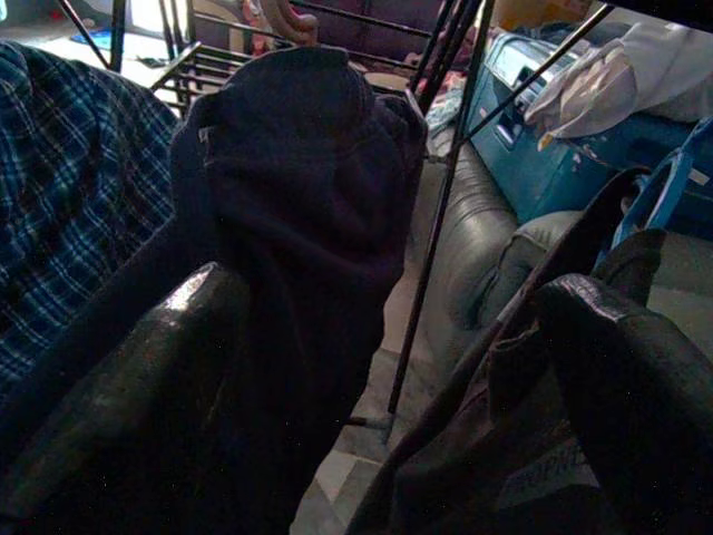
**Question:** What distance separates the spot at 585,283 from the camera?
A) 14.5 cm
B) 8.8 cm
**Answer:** B) 8.8 cm

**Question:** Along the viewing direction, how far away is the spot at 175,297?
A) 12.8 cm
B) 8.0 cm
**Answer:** B) 8.0 cm

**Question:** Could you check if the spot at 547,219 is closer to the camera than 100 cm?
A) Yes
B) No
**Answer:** A) Yes

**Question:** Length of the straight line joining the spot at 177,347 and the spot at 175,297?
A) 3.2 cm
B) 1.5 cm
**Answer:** B) 1.5 cm

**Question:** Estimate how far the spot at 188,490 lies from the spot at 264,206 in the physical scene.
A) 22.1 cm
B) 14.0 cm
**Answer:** B) 14.0 cm

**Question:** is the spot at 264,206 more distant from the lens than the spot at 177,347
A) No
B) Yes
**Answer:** B) Yes

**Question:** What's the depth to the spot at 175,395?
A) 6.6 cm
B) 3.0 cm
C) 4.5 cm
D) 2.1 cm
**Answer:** A) 6.6 cm

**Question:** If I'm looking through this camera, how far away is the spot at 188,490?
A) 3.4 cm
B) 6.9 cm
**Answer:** B) 6.9 cm

